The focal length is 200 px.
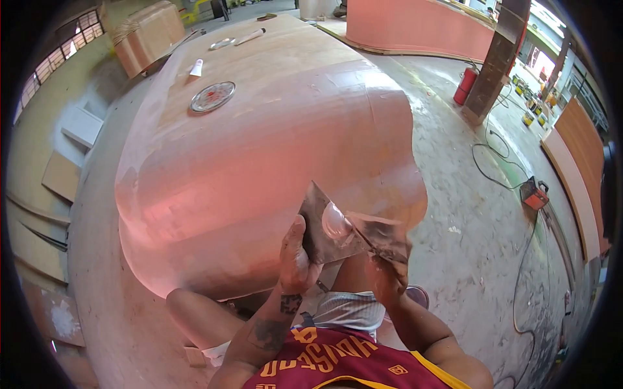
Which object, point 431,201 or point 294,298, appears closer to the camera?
point 294,298

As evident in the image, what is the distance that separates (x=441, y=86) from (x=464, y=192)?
1.250 meters

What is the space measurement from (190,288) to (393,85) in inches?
32.78

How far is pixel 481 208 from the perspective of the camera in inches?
35.67

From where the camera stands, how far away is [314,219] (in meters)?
0.329

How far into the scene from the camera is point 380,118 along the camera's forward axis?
47.6 centimetres

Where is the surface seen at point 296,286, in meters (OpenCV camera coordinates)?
(-0.028, 0.162, 0.312)

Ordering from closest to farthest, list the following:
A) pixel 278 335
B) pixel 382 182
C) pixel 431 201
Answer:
pixel 278 335, pixel 382 182, pixel 431 201

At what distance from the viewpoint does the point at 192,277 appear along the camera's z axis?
1.449 feet

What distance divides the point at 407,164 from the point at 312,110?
0.313 metres

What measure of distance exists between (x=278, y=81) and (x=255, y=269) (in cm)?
52.2

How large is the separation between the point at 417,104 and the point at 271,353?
1.756m

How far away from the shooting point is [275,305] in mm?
304

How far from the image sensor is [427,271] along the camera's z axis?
0.793 m

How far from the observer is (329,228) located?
11.88 inches

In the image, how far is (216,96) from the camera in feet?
1.596

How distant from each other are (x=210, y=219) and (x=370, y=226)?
1.267 ft

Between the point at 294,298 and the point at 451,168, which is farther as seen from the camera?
the point at 451,168

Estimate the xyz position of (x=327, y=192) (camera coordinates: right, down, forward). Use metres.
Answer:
(0.037, 0.002, 0.490)

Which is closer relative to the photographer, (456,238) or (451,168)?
(456,238)

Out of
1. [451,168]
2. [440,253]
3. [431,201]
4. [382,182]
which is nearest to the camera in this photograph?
[382,182]

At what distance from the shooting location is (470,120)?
1221mm

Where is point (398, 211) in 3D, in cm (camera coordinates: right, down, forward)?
(24.9, 5.7, 54.3)
